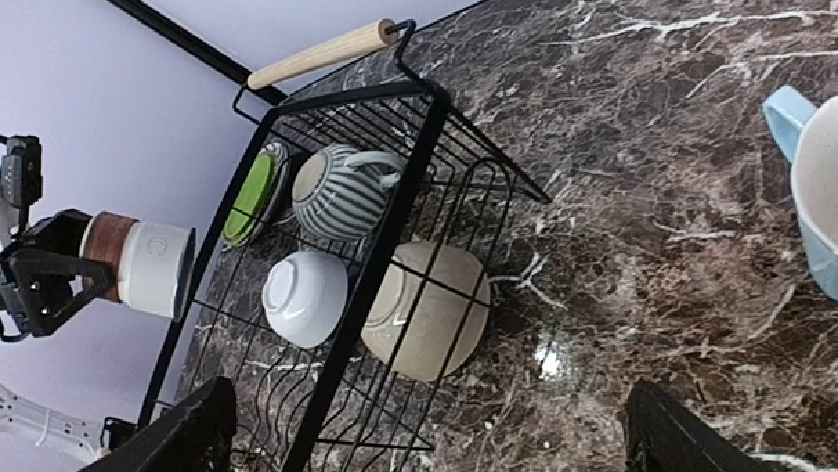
Question: Depth relative to the camera, the light-blue mug at x=834, y=143 vs the grey-striped mug at x=342, y=186: closer or farther?
Answer: Closer

Question: In the wrist camera image, does the grey-striped mug at x=342, y=186 need to be moved right or left to be at the light-blue mug at x=834, y=143?
Answer: Right

Question: Up or down: which image direction moves the gripper away from the light-blue mug at x=834, y=143?
Answer: Down

